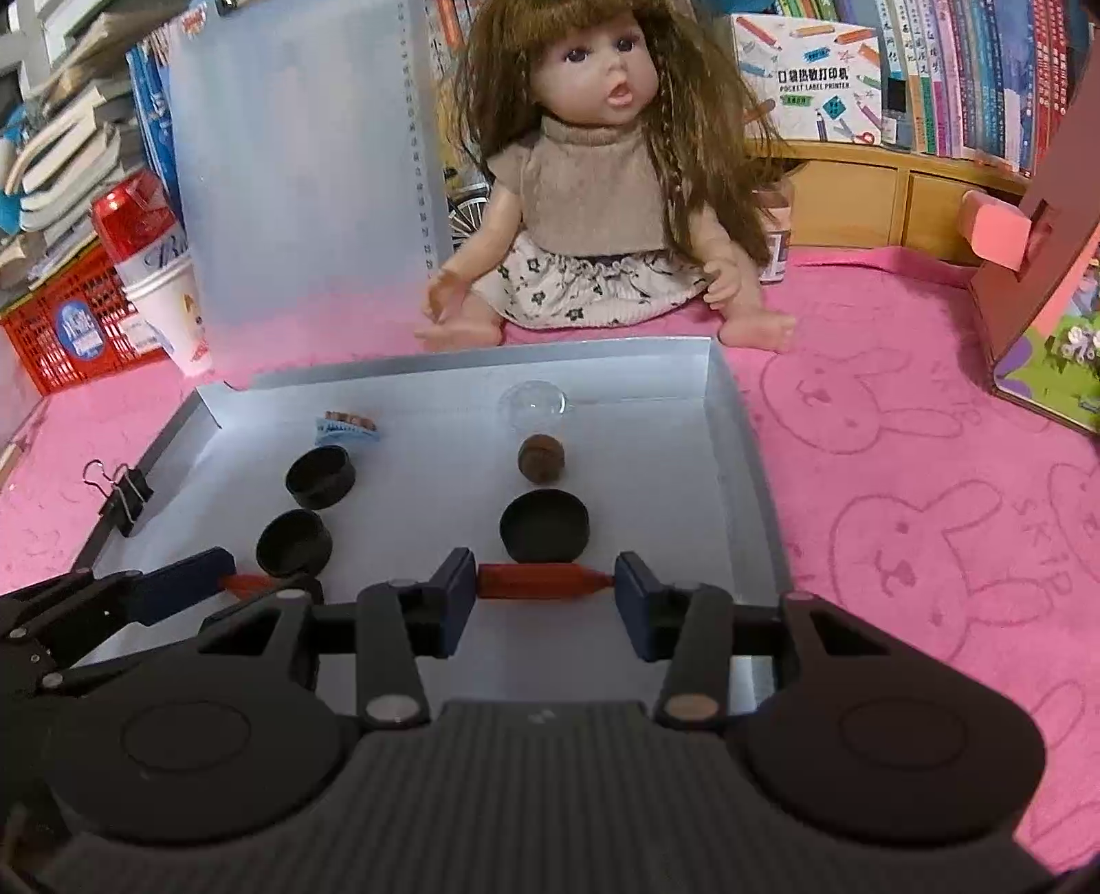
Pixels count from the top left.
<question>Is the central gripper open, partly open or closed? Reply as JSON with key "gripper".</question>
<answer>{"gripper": "partly open"}</answer>
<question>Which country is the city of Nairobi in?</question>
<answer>Kenya</answer>
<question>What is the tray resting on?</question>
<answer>The tray is resting on a pink cloth with rabbit drawings on it.</answer>
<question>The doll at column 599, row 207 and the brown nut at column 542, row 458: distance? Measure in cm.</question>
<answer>16.0 cm</answer>
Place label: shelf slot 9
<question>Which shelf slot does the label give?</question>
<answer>The label gives shelf slot 9.</answer>
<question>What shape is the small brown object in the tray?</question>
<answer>Roughly round, like a ball</answer>
